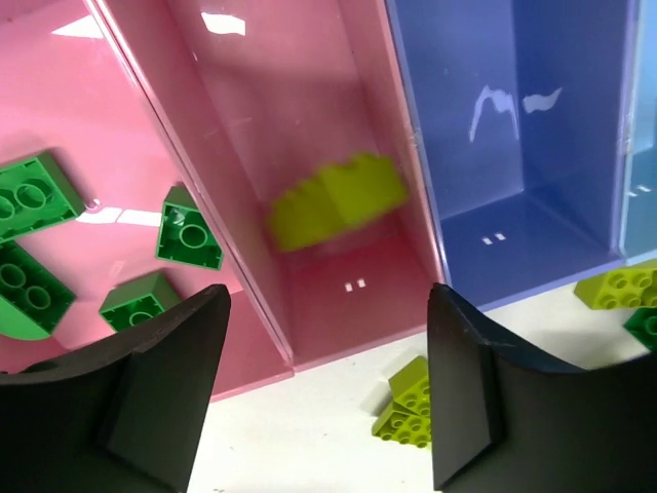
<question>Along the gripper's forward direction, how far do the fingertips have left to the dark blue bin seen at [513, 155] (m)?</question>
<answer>0.095 m</answer>
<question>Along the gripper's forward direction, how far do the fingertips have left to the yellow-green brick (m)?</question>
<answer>0.043 m</answer>
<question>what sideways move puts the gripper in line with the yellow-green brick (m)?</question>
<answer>right: 0.009 m</answer>
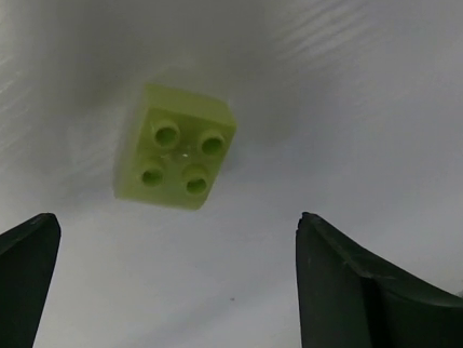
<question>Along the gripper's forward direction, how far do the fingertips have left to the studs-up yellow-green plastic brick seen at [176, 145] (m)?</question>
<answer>0.018 m</answer>
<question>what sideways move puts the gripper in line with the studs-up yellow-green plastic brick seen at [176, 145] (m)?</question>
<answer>right: 0.005 m</answer>
